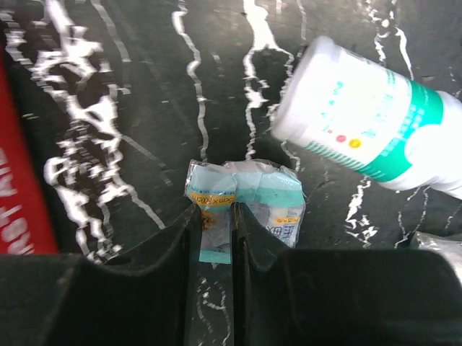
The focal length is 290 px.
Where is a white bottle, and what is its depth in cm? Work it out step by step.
Location: (349, 109)
Opposite edges: (361, 173), (404, 77)
Span in pixels = √((404 - 361)² + (173 - 77)²) = 105 px
True span ≈ 4.1 cm
Distance from the camera = focal length · true span / span in pixels = 290 · 4.1 / 105 = 11.3 cm
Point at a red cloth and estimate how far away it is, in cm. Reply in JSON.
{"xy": [26, 233], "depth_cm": 16.4}
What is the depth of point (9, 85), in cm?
16.1
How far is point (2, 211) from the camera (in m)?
0.149
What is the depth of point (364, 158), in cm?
11.6
